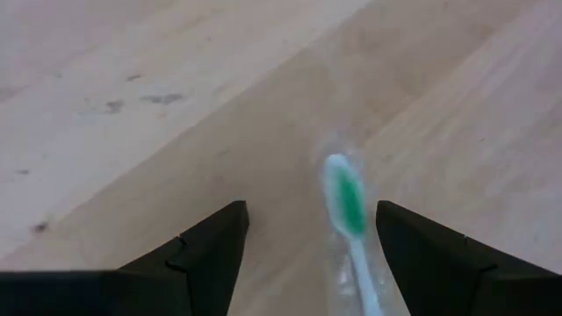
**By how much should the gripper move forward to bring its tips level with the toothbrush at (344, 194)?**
Looks like 0.010 m.

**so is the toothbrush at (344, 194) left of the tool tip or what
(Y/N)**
N

